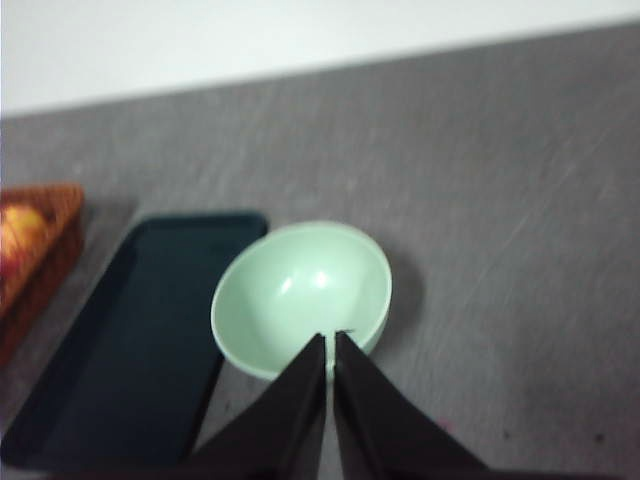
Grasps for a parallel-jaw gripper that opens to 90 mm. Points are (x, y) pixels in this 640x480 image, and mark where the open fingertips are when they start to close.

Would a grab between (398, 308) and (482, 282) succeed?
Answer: No

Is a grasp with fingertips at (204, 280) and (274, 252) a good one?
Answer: No

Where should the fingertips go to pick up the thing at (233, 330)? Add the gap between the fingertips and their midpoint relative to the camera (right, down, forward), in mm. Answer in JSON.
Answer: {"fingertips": [[338, 298], [378, 245]], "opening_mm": 60, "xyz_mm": [25, 27, 373]}

